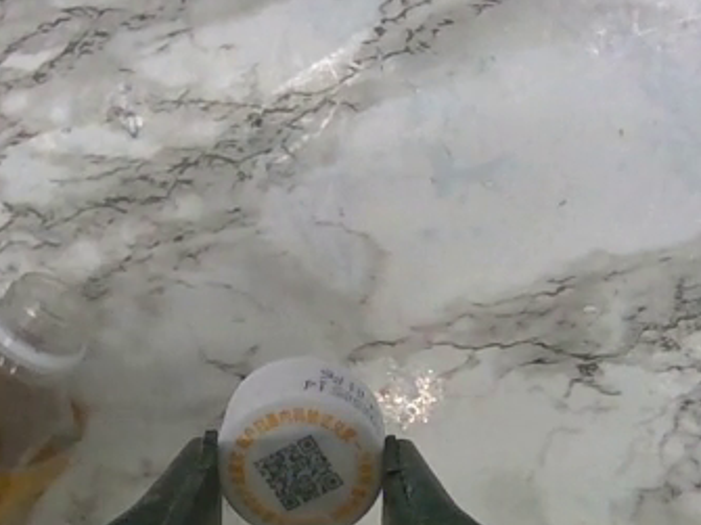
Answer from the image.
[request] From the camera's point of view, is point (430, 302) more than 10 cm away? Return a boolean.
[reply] True
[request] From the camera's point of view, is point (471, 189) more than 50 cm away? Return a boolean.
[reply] False
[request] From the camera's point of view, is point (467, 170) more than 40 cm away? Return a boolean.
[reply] False
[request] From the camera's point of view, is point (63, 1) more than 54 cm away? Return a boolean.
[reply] False
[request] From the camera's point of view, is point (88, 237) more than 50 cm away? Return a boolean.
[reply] False
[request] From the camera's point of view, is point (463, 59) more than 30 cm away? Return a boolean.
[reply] False
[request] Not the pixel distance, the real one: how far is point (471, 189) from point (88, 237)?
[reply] 12.6 cm.
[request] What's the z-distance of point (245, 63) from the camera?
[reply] 25.1 cm.
